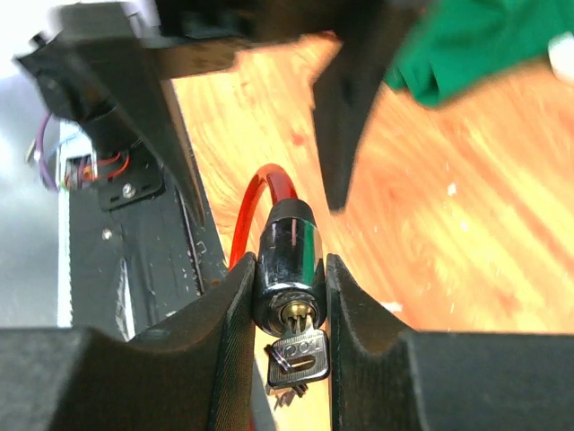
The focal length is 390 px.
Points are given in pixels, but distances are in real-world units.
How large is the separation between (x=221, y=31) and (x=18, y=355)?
152mm

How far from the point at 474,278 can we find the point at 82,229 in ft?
1.261

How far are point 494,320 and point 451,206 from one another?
0.109 meters

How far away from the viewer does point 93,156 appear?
469 mm

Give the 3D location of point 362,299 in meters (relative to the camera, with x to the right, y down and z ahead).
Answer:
(0.019, 0.021, 0.096)

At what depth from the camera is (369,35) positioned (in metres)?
0.144

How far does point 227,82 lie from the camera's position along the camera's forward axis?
0.514 meters

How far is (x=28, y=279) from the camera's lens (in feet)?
1.283

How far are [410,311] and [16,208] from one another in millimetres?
436

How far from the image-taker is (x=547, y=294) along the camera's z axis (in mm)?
293

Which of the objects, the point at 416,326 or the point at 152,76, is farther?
the point at 416,326

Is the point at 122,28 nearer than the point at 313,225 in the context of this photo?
Yes

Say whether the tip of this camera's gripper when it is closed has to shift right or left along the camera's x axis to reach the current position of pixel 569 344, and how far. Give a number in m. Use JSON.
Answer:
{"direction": "right", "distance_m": 0.021}

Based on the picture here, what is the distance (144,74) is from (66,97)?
0.284 meters

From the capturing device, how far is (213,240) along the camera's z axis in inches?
15.20

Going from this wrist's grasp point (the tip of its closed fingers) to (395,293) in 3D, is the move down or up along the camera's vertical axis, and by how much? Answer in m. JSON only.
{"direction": "down", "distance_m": 0.046}

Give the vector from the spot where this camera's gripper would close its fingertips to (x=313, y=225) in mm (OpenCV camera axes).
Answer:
(7, -15, 3)

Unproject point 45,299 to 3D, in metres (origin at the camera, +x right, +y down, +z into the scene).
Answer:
(-0.227, 0.079, 0.375)

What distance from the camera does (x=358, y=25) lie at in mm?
150

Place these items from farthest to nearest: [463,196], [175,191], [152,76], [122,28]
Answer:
[175,191] > [463,196] > [152,76] > [122,28]

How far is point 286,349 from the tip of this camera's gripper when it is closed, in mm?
42

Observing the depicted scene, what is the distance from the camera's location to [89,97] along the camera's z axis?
375 mm

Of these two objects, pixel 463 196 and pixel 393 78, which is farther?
pixel 393 78

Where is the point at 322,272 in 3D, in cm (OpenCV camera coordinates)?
(1.2, 2.0, 13.3)

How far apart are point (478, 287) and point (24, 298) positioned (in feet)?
1.355

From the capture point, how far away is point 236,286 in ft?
0.352

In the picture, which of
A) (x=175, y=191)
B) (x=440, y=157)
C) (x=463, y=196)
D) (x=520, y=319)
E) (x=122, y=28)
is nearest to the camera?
(x=122, y=28)
